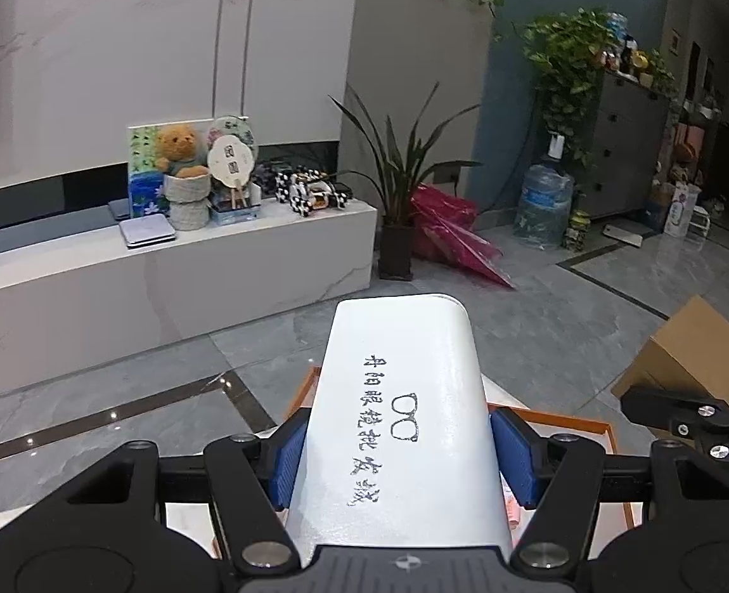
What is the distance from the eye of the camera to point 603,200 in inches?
93.23

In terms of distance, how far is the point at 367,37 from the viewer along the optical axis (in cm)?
154.3

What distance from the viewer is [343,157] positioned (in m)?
1.723

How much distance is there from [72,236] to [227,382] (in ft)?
2.126

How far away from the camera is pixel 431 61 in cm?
174.7

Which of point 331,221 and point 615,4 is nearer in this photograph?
point 331,221

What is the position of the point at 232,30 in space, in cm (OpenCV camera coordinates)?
(-42.0, -81.3, 124.9)

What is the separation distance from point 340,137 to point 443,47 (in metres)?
0.606

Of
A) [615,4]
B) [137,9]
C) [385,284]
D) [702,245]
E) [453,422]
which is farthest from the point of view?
[702,245]

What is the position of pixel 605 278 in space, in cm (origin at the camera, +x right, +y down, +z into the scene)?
(110.8, -8.5, 198.8)

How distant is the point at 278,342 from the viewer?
1.383 metres

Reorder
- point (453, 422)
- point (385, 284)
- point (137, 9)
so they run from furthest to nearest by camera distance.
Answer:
1. point (385, 284)
2. point (137, 9)
3. point (453, 422)

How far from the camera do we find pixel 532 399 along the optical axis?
121.9 cm

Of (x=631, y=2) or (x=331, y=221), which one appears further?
(x=631, y=2)

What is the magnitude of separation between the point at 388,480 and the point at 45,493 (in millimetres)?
1051

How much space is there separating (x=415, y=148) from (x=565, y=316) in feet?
2.698

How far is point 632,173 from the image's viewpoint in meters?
2.461

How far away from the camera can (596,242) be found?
2412 millimetres

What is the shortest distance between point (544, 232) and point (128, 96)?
75.09 inches

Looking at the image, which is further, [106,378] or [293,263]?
[293,263]

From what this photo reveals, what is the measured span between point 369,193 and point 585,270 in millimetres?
1075

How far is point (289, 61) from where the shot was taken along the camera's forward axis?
4.626ft

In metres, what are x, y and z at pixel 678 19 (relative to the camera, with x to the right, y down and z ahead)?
(2.569, -2.366, 2.793)
